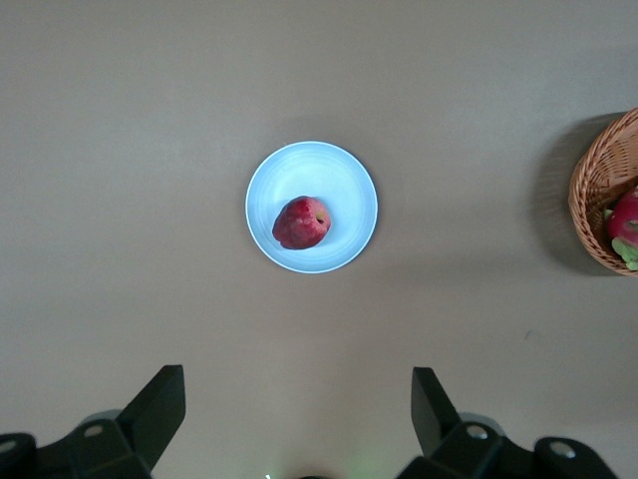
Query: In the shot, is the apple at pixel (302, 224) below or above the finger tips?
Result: above
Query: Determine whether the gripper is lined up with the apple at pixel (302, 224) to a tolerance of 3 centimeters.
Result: no
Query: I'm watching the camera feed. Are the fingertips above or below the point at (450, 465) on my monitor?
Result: above
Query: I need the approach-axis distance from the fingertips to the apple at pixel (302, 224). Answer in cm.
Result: ~38.6 centimeters
